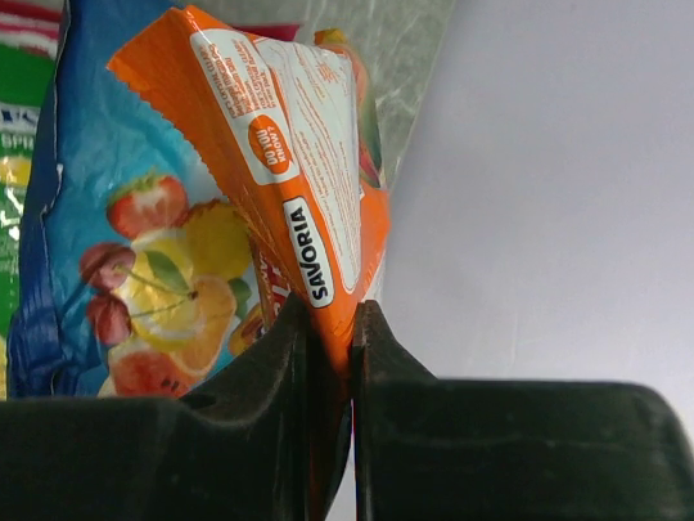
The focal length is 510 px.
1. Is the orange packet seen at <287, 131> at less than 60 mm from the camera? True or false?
False
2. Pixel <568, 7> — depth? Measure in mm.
Roughly 493 mm
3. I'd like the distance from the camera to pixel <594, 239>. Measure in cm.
Roughly 42.7 cm
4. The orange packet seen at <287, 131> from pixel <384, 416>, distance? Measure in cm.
Roughly 7.2 cm
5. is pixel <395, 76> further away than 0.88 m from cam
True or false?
False
